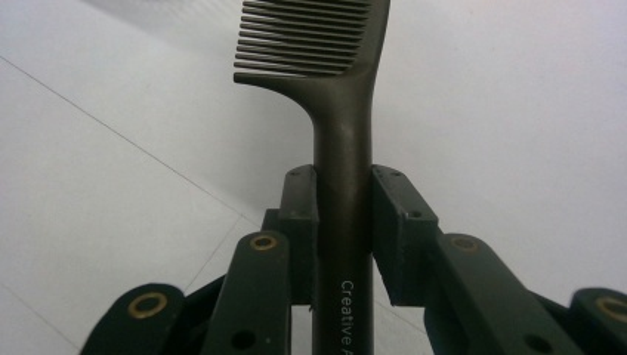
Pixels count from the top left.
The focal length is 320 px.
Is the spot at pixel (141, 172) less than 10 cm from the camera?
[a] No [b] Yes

[a]

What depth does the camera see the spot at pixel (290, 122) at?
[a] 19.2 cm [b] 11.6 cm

[a]

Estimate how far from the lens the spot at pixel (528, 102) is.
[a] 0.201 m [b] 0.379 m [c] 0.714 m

[a]

